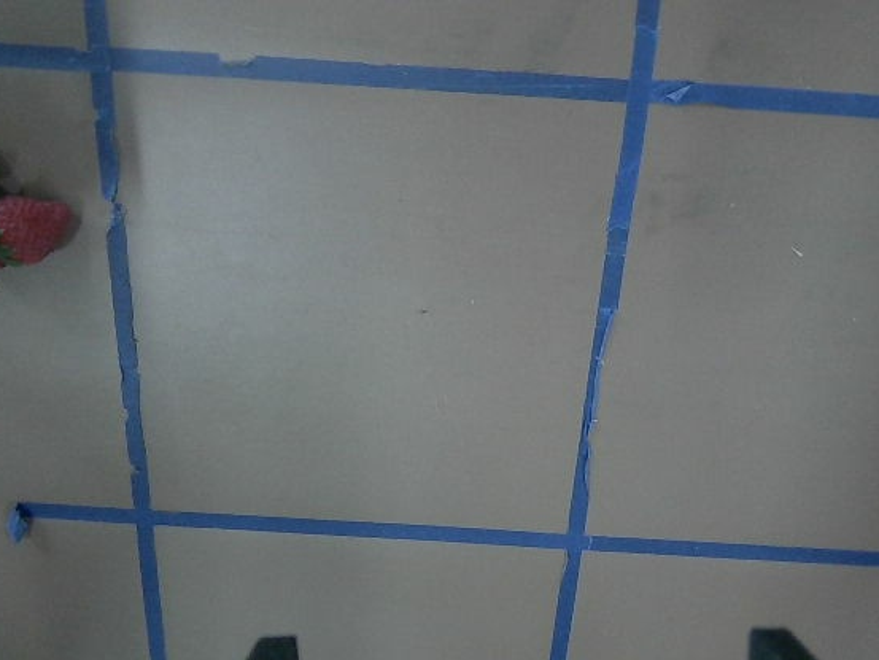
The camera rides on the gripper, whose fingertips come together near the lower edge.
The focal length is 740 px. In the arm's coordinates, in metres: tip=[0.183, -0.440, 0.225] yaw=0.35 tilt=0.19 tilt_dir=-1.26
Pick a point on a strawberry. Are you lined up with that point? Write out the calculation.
Strawberry: pixel (24, 229)
Spot straight below the gripper: (493, 364)
Error right in the image: about -0.215 m
Error up in the image: about 0.075 m
Image right, in the arm's axes = (cos(yaw), sin(yaw)) = (cos(0.35), sin(0.35)) = (0.939, 0.343)
Image up, in the arm's axes = (-sin(yaw), cos(yaw)) = (-0.343, 0.939)
Move = error right * image right + error up * image up = -0.215 * (0.939, 0.343) + 0.075 * (-0.343, 0.939) = (-0.228, -0.003) m
Goal = tip + move = (0.183, -0.440) + (-0.228, -0.003) = (-0.045, -0.443) m
Distance to move = sqrt((-0.228)^2 + (-0.003)^2) = 0.228 m
Lined up (within 0.02 m)? 0.228 >= 0.02, so no
